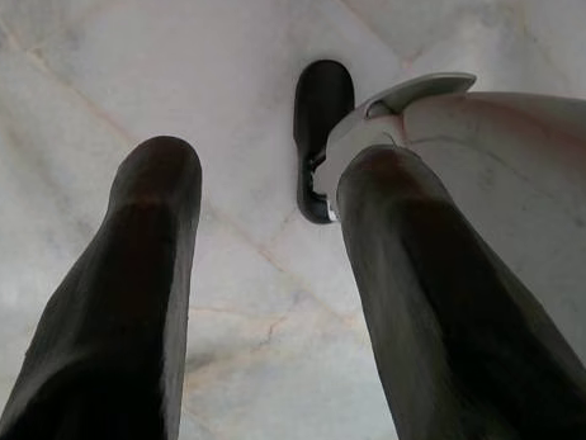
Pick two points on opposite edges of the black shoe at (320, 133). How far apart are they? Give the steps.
Physical size ≈ 19.5 cm
Endpoints: (311, 221), (329, 61)
Size in pixels = √((329 - 311)² + (221 - 61)²) = 161 px
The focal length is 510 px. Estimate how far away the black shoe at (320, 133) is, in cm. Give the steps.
Depth = focal length × physical size / size in pixels = 510 × 19.5 / 161 = 61.8 cm
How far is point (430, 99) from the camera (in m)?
0.27
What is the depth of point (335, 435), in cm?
70.5
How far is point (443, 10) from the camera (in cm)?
61.6
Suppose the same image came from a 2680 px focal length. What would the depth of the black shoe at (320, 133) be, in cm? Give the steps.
Depth = focal length × physical size / size in pixels = 2680 × 19.5 / 161 = 324.6 cm
